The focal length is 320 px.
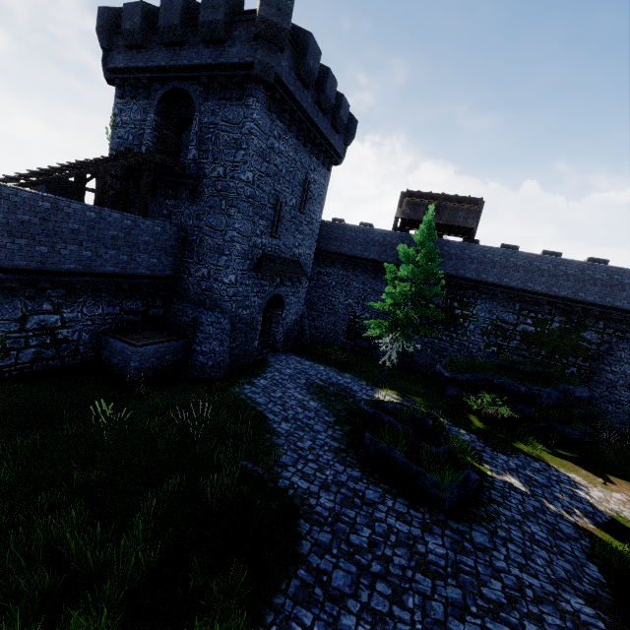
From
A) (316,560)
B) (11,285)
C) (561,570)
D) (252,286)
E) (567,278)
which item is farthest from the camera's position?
(567,278)

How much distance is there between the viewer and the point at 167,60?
50.7ft

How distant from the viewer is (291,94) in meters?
15.5

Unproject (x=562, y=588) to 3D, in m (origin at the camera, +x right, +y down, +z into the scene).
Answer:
(5.43, 5.99, 6.91)

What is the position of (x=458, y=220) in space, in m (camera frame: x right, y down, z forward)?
(10.94, -7.18, 24.06)

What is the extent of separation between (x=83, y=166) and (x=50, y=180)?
1.37 meters

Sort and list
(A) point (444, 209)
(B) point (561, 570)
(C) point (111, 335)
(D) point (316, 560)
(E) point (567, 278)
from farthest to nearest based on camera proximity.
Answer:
(A) point (444, 209), (E) point (567, 278), (C) point (111, 335), (B) point (561, 570), (D) point (316, 560)

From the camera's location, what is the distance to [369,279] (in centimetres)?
2702

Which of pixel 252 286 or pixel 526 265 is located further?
pixel 526 265

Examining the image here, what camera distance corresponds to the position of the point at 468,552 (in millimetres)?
7406

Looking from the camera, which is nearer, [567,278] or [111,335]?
[111,335]

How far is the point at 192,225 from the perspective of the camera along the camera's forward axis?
16.2 metres

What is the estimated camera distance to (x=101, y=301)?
13750 mm

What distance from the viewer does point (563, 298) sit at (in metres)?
21.5

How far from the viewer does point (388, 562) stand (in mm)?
6918

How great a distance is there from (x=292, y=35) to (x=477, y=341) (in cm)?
2225

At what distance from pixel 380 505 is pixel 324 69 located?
67.9 ft

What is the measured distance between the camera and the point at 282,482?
8.88 m

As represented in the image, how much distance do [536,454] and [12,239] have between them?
21775 mm

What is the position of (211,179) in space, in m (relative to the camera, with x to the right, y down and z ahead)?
(-5.12, -6.67, 15.52)

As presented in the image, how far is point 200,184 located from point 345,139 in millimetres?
11936

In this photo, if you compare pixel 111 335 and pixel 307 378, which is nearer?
pixel 111 335

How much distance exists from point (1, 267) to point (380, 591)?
13.7 metres
